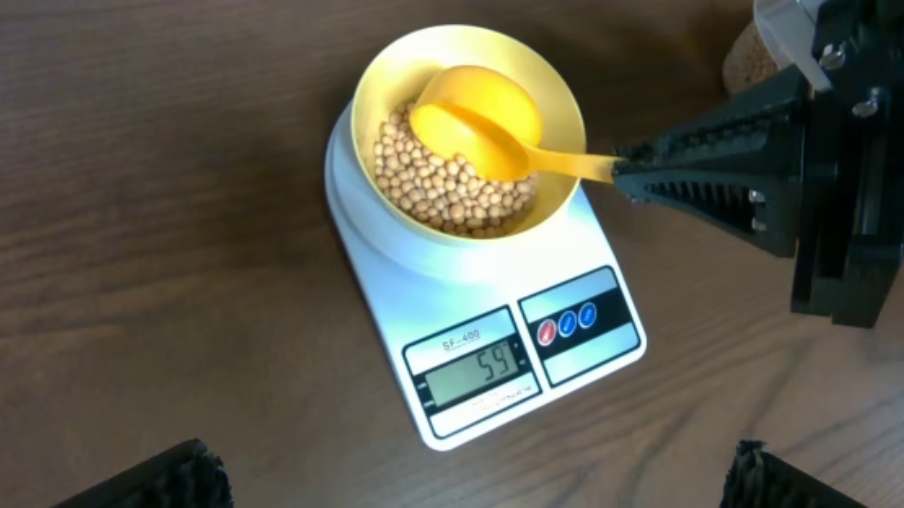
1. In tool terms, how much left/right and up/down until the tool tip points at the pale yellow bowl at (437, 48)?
2.2 centimeters left, 6.6 centimeters up.
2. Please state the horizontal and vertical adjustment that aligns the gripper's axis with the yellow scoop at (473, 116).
0.3 centimeters left, 3.9 centimeters up.
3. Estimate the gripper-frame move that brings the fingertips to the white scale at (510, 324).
1.8 centimeters right, 7.9 centimeters down, 19.8 centimeters forward.
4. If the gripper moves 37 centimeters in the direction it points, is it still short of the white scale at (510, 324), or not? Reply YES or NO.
NO.
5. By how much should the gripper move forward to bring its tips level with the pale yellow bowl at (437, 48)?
23.6 centimeters.
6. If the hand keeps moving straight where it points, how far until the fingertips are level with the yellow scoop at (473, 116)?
17.8 centimeters.
